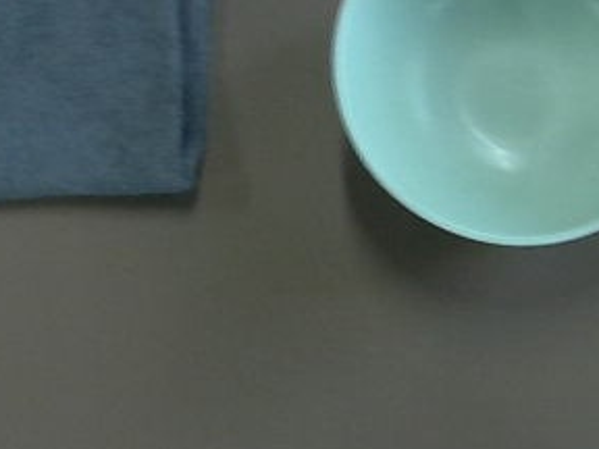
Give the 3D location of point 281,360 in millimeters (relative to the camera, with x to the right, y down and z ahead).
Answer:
(-7, 57, 409)

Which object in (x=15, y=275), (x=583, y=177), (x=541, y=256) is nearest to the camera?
(x=583, y=177)

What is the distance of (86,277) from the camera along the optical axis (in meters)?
0.433

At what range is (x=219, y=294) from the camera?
0.417m

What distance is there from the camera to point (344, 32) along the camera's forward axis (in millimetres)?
357

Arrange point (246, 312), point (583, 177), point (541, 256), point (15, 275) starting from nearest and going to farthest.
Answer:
point (583, 177) < point (541, 256) < point (246, 312) < point (15, 275)

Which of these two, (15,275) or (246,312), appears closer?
(246,312)

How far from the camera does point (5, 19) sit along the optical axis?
43.9 centimetres

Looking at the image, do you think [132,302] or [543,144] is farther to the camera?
[132,302]

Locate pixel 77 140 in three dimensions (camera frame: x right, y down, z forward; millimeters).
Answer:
(-94, -36, 426)

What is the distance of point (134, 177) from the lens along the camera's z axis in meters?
0.416

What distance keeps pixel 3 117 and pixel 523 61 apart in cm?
22.6

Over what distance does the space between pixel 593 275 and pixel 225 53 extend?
18.3cm

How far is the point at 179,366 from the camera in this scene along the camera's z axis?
0.420m

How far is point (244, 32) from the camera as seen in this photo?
16.56 inches

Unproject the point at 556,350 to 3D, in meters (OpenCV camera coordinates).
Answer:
(0.104, 0.051, 0.382)

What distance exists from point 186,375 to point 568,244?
170mm

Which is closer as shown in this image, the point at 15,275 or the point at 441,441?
the point at 441,441

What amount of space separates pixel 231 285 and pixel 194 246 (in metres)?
0.024

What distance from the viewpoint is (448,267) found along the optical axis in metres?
0.395

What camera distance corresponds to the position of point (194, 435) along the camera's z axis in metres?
0.417

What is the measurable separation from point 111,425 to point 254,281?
0.287ft

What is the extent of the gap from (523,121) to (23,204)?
0.728ft
